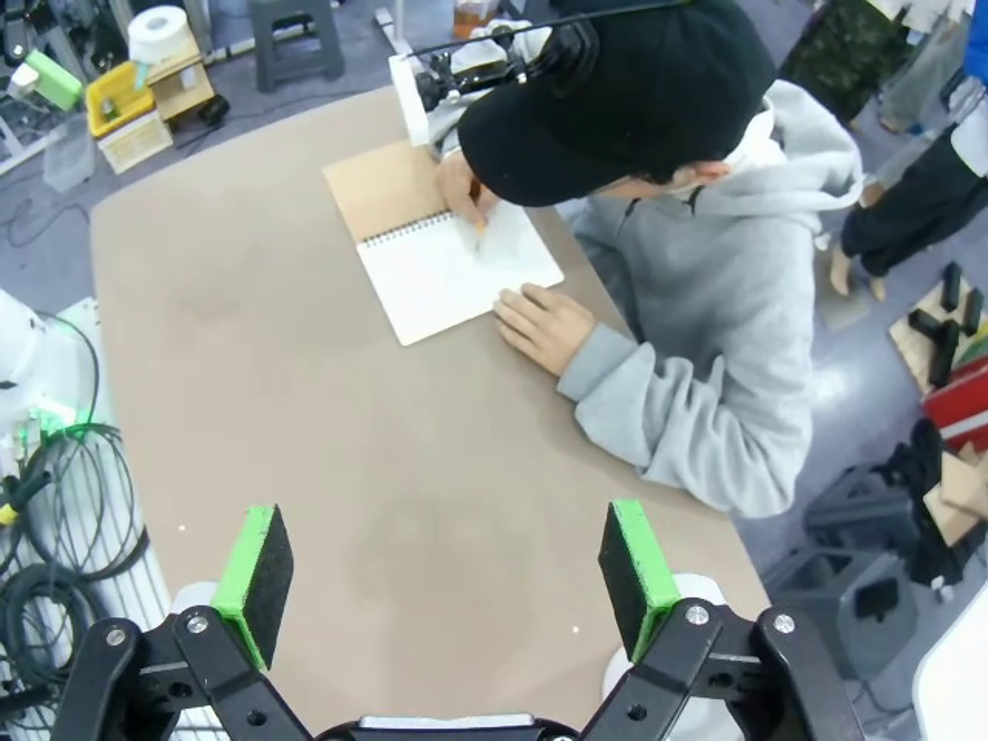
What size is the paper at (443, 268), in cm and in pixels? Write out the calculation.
True size ~ 20.6 cm
Edge pixels: (379, 295), (535, 231)
Size in pixels = sqrt((535 - 379)**2 + (295 - 231)**2) = 169 px
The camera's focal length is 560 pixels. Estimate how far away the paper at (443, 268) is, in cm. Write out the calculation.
Distance from the camera = focal length * true size / size in pixels = 560 * 20.6 / 169 = 68.3 cm
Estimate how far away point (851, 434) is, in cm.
165.9
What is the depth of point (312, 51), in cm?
179.2
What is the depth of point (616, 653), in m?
0.52
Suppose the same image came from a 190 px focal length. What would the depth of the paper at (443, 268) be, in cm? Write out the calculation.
Distance from the camera = focal length * true size / size in pixels = 190 * 20.6 / 169 = 23.2 cm
